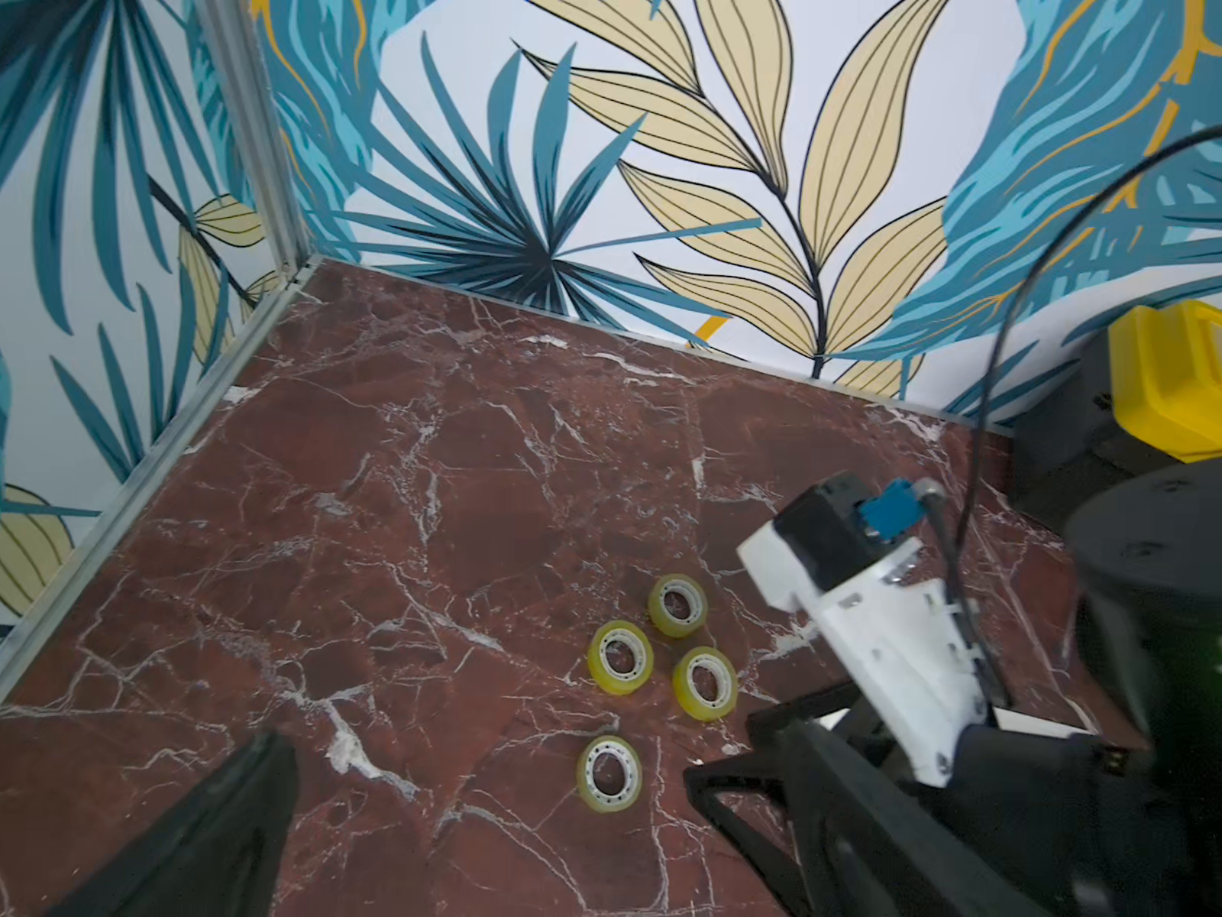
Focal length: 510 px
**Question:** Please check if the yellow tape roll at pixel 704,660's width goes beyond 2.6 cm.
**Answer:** Yes

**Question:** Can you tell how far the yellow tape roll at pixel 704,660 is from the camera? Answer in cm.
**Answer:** The estimated depth of the yellow tape roll at pixel 704,660 from the camera is 40.0 cm.

